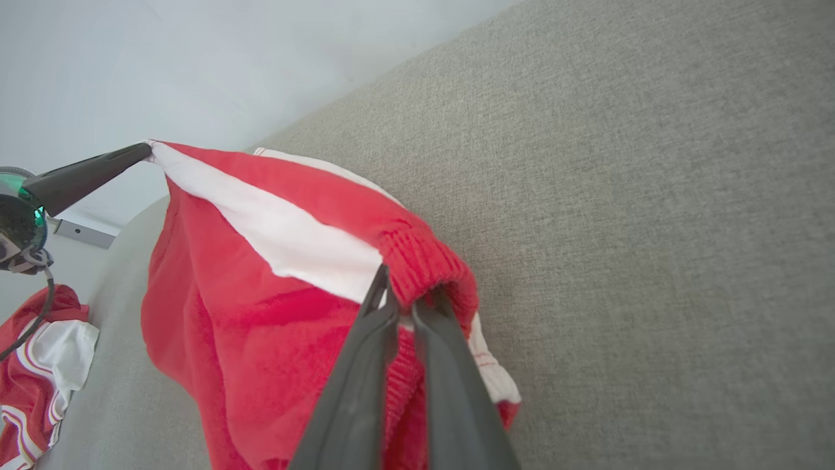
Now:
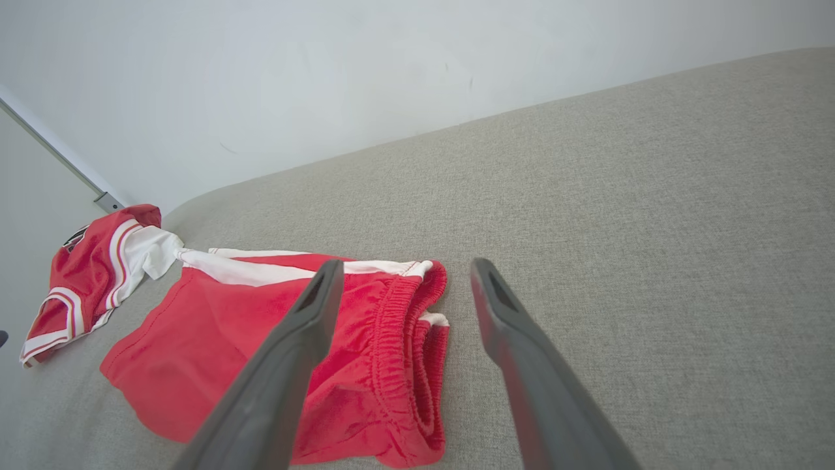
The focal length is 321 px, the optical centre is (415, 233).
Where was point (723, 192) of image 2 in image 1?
out of view
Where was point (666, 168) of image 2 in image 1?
[765, 270]
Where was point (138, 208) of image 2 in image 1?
[36, 300]
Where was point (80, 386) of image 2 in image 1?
out of view
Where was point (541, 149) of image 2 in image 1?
[488, 177]
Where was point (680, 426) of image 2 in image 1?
out of view
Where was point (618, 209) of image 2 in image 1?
[642, 409]
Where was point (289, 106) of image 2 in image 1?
[173, 87]
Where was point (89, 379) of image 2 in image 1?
out of view
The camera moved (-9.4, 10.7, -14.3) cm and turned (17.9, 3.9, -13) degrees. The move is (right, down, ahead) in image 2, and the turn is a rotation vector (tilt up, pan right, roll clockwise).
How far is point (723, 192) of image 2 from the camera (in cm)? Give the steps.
Match in image 1: out of view, so can't triangulate
Estimated depth ≈ 19.8 cm
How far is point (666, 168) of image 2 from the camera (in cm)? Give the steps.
Match in image 1: (765, 270)
Lens distortion: too large to triangulate
Estimated depth ≈ 22.8 cm
